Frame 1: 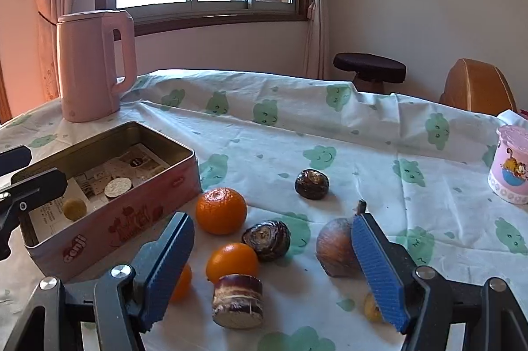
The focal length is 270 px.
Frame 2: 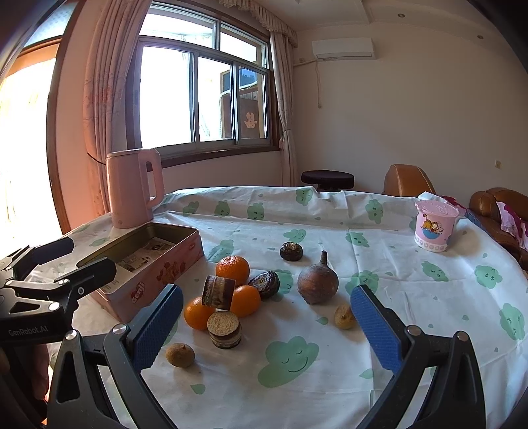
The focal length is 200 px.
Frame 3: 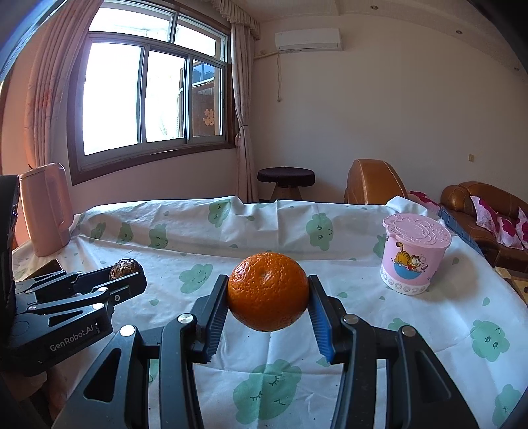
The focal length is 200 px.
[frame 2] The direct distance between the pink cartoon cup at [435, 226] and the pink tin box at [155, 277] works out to 48 centimeters.
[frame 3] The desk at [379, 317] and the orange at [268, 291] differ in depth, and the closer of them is the orange.
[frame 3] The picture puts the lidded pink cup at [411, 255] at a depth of 19 centimeters.
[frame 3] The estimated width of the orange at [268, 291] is 4 centimeters.
